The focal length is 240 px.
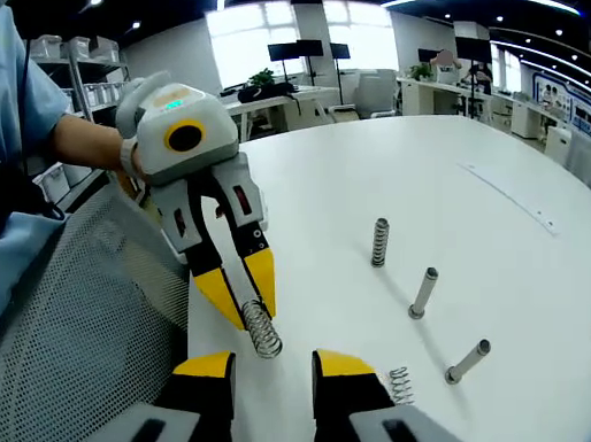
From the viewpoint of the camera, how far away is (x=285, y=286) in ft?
0.863

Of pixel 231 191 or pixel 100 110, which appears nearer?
pixel 231 191

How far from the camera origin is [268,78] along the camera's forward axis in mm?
2629

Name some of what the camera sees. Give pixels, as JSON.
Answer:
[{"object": "mesh chair", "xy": [76, 347]}]

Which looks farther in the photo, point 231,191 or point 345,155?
point 345,155

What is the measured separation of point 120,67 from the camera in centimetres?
208.3

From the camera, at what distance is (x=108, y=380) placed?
0.439 feet

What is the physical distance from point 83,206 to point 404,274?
38.7 centimetres

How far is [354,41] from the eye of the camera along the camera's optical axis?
3753 millimetres

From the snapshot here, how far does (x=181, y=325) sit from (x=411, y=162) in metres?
0.537

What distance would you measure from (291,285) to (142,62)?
5198mm

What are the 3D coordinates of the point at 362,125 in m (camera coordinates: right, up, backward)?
(0.236, 0.332, -0.773)

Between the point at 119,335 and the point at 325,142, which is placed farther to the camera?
the point at 325,142

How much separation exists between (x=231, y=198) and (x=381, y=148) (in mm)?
501

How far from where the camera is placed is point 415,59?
4.019m

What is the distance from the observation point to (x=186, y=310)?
0.301m

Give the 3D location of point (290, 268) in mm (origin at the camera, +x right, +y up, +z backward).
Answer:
(-6, -56, -285)

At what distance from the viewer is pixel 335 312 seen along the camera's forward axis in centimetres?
22.6
